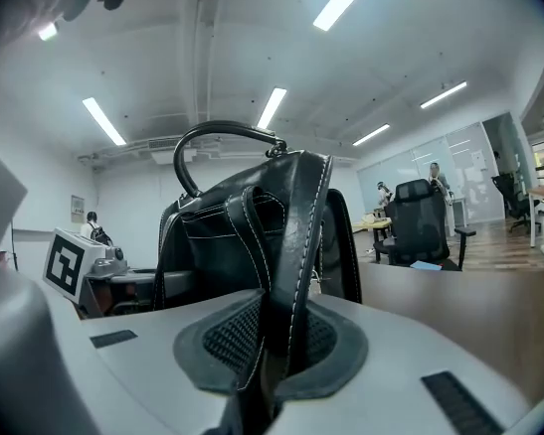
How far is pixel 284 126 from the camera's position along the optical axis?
397.4 cm

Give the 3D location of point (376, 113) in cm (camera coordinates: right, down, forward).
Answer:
(318.8, -317.6, 342.9)

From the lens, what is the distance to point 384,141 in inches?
156.55

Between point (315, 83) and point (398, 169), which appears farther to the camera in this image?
point (398, 169)

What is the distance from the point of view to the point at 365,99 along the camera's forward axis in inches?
116.71

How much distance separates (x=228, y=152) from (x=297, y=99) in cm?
214.3

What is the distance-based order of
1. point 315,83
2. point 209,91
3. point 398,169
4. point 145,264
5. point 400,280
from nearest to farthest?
point 400,280 < point 209,91 < point 315,83 < point 145,264 < point 398,169

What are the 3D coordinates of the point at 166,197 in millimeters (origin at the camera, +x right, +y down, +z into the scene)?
(-2651, -497, 3319)

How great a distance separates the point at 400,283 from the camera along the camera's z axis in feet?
1.288

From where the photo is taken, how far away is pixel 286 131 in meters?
4.253

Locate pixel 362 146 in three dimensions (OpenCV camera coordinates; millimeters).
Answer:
(3371, -2647, 4733)

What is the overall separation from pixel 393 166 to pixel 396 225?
13.920 feet

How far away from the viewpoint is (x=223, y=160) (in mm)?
3814

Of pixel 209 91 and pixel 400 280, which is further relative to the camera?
pixel 209 91

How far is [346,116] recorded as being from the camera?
3723mm

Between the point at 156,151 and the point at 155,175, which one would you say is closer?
the point at 156,151

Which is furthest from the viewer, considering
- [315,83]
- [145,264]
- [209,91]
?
[145,264]

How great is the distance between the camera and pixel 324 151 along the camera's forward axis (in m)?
4.474

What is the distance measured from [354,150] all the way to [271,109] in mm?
4253

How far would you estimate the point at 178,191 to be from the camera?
11.219ft

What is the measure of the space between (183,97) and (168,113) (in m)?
0.522

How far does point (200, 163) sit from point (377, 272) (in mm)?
4207

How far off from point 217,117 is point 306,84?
7.064 ft
